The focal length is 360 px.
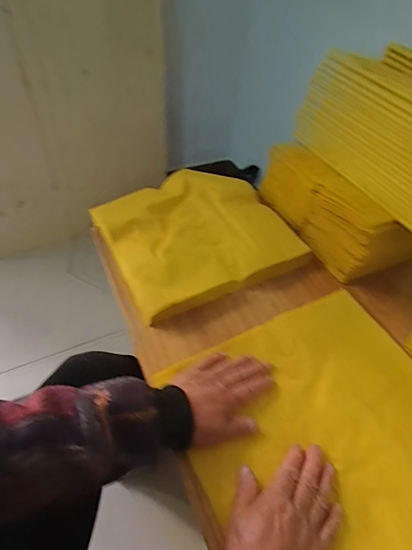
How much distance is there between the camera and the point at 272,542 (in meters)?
0.32

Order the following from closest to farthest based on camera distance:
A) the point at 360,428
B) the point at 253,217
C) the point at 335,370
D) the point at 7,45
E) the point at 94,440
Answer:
the point at 94,440 < the point at 360,428 < the point at 335,370 < the point at 253,217 < the point at 7,45

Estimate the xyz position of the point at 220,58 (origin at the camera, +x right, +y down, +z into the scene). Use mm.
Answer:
(48, -699, 1152)

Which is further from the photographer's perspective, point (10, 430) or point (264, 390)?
point (264, 390)

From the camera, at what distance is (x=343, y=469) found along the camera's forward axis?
39.7 cm

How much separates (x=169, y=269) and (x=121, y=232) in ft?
0.37

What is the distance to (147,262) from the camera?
0.53m

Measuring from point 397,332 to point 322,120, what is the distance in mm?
353

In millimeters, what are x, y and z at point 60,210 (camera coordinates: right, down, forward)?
(-454, -199, 1110)

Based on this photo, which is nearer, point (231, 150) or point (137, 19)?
point (137, 19)

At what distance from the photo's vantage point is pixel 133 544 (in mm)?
718

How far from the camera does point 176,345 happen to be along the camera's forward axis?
0.49 meters

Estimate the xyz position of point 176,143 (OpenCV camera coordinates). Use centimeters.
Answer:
(-10.9, -48.5, 131.2)

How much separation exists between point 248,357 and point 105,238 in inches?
11.73

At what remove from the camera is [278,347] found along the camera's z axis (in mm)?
482

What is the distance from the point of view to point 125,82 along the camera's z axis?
0.90 m

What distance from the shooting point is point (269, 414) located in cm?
42.7

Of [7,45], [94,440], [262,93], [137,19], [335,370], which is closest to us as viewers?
[94,440]

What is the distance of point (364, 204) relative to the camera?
0.53 meters

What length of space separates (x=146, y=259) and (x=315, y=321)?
0.857 ft

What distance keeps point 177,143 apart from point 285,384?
3.542 ft

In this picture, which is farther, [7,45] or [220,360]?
[7,45]

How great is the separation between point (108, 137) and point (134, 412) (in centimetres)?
84.1
